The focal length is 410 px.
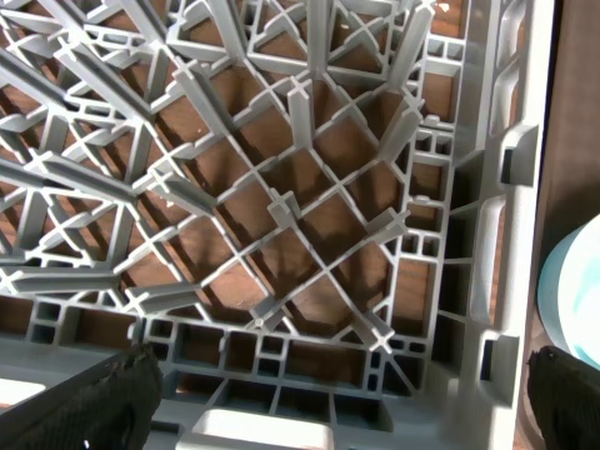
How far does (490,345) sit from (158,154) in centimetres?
22.9

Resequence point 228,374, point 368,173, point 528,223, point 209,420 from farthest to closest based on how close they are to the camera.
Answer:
point 368,173 > point 228,374 > point 209,420 > point 528,223

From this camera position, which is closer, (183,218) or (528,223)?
(528,223)

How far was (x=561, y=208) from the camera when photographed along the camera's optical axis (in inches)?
10.27

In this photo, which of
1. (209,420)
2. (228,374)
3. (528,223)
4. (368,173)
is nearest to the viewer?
(528,223)

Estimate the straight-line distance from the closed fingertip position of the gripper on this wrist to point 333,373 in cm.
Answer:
17.2

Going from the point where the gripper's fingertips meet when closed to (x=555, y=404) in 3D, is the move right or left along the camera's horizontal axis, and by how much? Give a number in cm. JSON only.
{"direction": "right", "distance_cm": 4.5}

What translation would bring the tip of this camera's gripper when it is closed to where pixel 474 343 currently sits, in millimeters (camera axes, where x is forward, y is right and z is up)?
(96, 77, -24)

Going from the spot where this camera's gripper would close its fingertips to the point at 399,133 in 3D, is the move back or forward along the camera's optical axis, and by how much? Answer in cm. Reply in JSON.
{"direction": "forward", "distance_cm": 11.4}

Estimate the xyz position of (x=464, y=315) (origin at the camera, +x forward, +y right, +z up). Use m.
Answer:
(0.214, 0.090, -0.050)

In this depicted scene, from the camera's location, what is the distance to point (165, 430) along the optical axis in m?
0.18

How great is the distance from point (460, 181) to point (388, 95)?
7.7cm

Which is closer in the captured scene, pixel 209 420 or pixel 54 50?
pixel 209 420

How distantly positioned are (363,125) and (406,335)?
13.8 cm

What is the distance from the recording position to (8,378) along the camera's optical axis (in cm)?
20.7

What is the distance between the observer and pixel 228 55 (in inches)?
10.70

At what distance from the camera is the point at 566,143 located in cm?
26.6

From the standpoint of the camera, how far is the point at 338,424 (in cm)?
21.0

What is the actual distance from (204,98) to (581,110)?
0.838 feet

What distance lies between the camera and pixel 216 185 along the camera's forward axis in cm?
27.3

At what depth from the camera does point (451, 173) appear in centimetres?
25.5

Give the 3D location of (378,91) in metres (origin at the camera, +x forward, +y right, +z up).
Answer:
(0.264, 0.052, 0.088)

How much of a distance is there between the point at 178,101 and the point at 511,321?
0.24 meters

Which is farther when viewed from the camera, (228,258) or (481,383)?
(228,258)

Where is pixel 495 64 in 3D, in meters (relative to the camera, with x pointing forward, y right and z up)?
(0.219, 0.110, 0.091)

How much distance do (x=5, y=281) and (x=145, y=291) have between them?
0.05 meters

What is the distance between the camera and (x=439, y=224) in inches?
10.00
